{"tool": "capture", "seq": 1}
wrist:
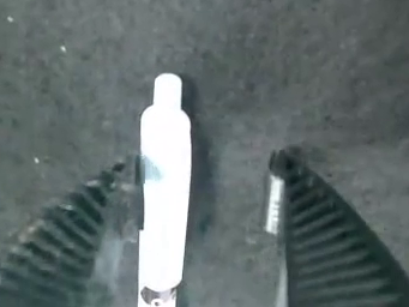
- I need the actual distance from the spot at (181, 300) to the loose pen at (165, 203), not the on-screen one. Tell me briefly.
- Roughly 4.7 centimeters in a straight line.
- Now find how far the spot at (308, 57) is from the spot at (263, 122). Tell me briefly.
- Just about 1.9 centimeters.
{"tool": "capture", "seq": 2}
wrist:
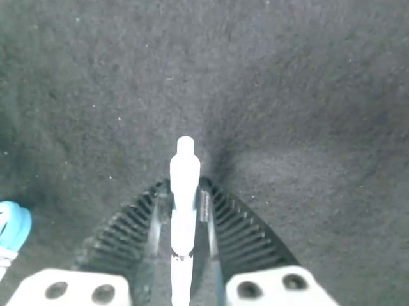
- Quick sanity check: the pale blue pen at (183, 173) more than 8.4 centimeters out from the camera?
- yes
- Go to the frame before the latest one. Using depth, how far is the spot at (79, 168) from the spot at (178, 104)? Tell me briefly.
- About 3.3 centimeters apart.
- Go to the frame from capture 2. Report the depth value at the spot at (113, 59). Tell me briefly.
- Close to 12.1 centimeters.
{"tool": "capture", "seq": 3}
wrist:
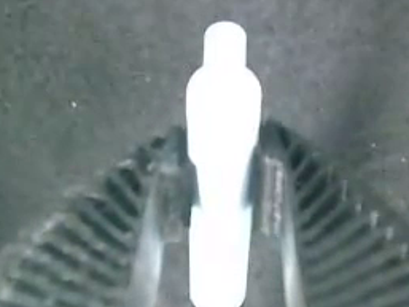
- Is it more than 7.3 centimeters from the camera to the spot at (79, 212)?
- yes
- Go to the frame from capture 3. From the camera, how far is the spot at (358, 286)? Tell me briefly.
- About 9.4 centimeters from the camera.
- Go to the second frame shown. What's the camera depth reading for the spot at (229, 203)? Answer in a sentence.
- The depth is 11.4 centimeters.
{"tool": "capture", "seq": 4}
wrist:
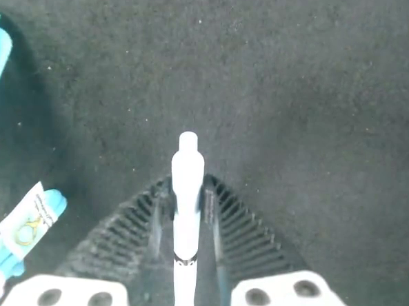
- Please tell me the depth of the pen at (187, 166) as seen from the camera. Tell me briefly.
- Looks like 12.2 centimeters.
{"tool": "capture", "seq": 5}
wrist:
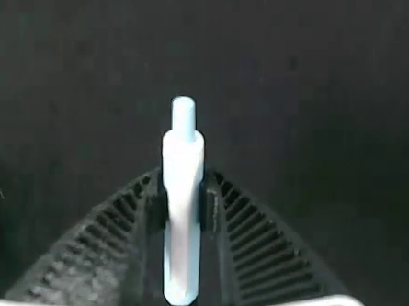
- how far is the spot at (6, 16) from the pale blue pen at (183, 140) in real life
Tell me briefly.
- 21.4 centimeters or so.
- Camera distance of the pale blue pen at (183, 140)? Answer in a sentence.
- Its depth is about 12.1 centimeters.
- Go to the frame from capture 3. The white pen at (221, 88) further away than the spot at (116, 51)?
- no
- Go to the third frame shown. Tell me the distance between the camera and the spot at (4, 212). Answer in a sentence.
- It's roughly 19.7 centimeters from the lens.
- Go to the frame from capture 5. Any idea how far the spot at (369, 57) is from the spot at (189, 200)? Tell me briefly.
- Looks like 15.5 centimeters.
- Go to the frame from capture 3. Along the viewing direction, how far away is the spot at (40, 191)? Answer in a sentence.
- It's about 19.3 centimeters away.
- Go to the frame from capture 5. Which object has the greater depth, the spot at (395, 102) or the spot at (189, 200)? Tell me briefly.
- The spot at (395, 102), by depth.
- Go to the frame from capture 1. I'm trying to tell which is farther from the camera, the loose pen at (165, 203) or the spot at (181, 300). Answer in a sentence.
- The spot at (181, 300) is deeper.
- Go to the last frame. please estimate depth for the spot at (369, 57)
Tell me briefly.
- Close to 22.8 centimeters.
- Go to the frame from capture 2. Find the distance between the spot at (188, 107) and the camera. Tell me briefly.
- Roughly 12.9 centimeters.
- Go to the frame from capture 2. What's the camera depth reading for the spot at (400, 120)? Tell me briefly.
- About 12.7 centimeters from the camera.
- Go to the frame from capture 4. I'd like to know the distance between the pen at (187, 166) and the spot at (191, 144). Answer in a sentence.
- They're about 0.9 centimeters apart.
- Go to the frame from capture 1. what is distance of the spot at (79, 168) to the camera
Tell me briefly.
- Approximately 13.5 centimeters.
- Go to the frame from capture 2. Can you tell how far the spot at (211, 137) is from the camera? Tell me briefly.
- Approximately 13.4 centimeters.
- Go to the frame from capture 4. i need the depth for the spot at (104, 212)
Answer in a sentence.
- The depth is 20.7 centimeters.
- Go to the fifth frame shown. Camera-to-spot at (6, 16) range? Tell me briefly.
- Roughly 27.3 centimeters.
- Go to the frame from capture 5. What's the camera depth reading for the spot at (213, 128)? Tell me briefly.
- Somewhere near 22.8 centimeters.
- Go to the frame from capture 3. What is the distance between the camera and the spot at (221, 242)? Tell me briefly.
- Roughly 14.1 centimeters from the viewpoint.
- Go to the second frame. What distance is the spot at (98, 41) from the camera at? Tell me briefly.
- Looks like 11.8 centimeters.
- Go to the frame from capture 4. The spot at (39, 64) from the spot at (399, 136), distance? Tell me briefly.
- 22.7 centimeters or so.
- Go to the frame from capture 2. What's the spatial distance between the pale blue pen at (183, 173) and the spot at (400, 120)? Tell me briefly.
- approx 9.7 centimeters
